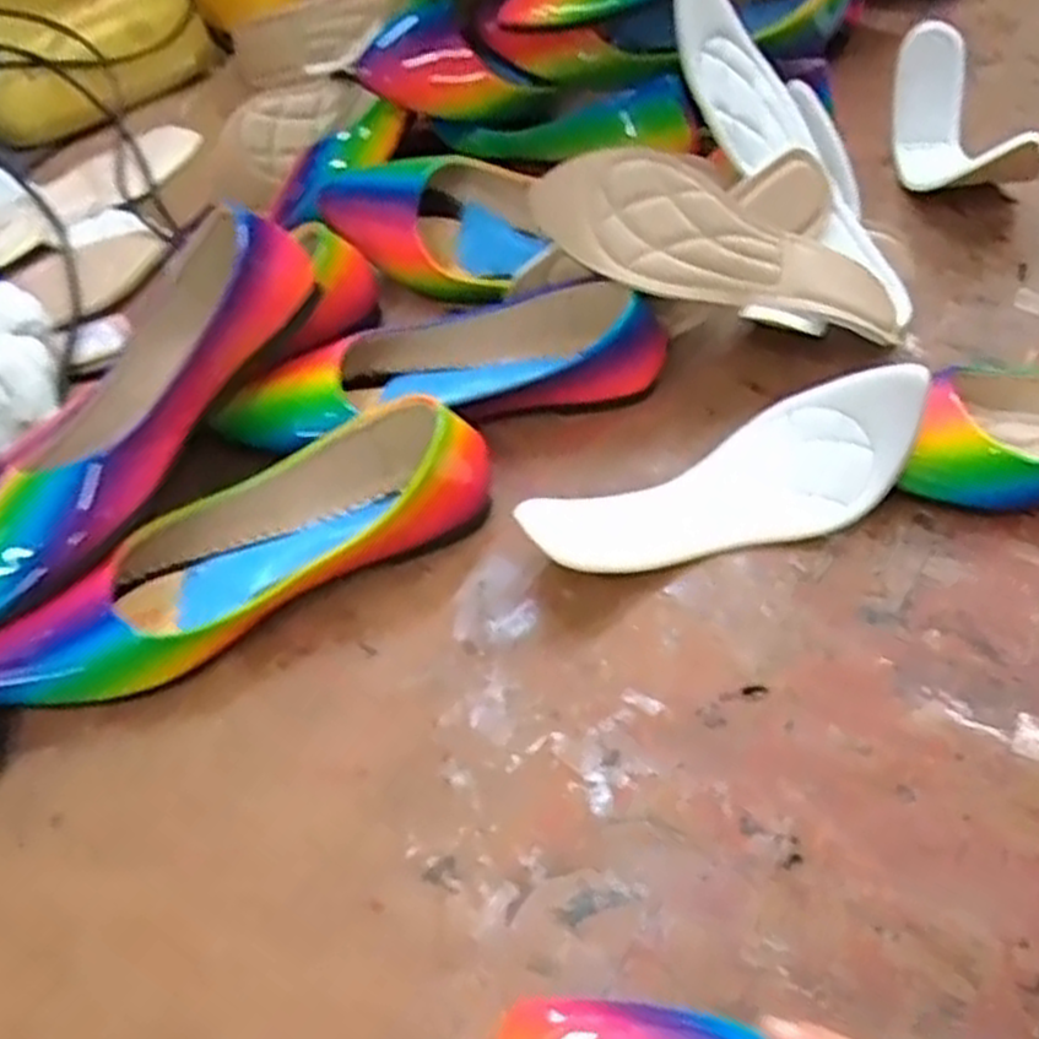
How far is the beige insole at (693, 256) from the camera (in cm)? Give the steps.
Edges: (529, 203), (881, 280)
Actual size ≈ 20.6 cm
Apparent size = √((881 − 529)² + (280 − 203)²) = 360 px
Focal length ≈ 970 px
Distance = focal length × actual size ÷ apparent size = 970 × 20.6 ÷ 360 = 55.5 cm
